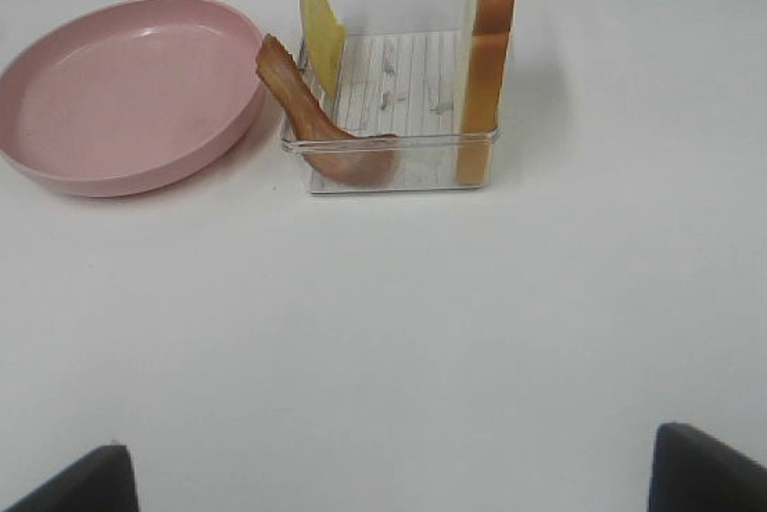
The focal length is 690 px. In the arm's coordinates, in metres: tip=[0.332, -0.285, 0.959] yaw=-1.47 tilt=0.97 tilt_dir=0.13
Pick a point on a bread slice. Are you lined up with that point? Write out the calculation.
Bread slice: at (486, 22)
Going straight down, the gripper lands: below the image
Gap right in the image ≈ 0.053 m
Gap up in the image ≈ 0.275 m
Image right, in the arm's axes = (cos(yaw), sin(yaw)) = (cos(-1.47), sin(-1.47)) = (0.101, -0.995)
Image up, in the arm's axes = (-sin(yaw), cos(yaw)) = (0.995, 0.101)
Move = gap right * image right + gap up * image up = 0.053 * (0.101, -0.995) + 0.275 * (0.995, 0.101) = (0.279, -0.025) m
Goal = tip + move = (0.332, -0.285) + (0.279, -0.025) = (0.611, -0.310) m
Distance to move = sqrt(0.279^2 + (-0.025)^2) = 0.280 m
Lined up (within 0.02 m)? 0.280 >= 0.02, so no
